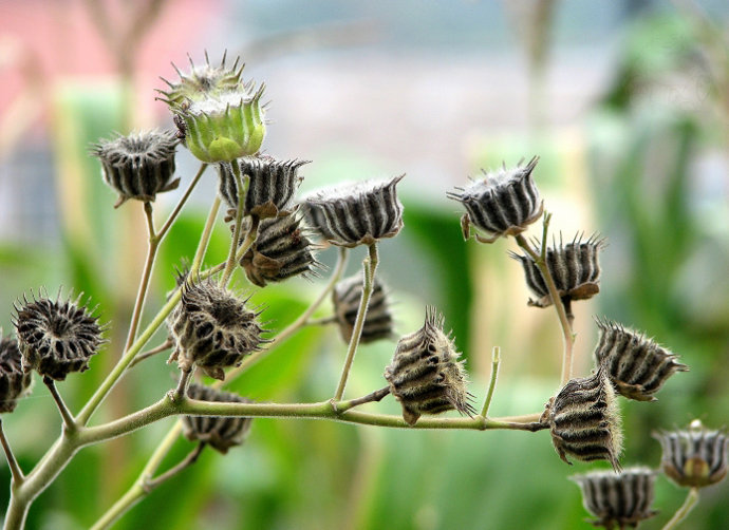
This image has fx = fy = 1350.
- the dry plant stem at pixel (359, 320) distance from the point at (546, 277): 4.0 centimetres.
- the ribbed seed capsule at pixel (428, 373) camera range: 25.7 centimetres.
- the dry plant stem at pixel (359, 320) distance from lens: 27.7 centimetres.
